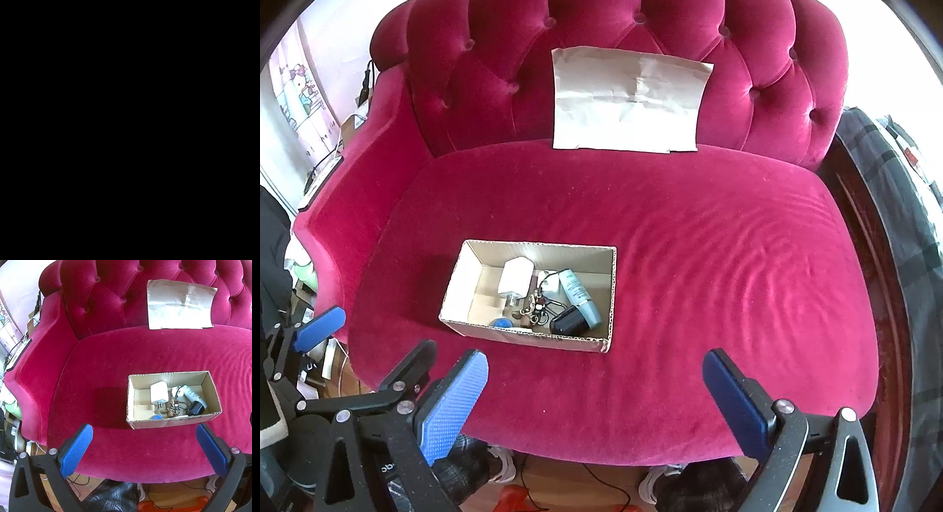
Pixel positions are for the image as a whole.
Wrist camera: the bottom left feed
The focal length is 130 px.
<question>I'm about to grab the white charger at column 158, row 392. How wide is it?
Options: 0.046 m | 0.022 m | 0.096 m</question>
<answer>0.046 m</answer>
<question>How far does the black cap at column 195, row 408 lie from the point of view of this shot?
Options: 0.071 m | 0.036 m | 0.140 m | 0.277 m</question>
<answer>0.277 m</answer>
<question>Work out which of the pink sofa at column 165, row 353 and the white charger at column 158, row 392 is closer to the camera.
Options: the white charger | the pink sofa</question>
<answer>the white charger</answer>
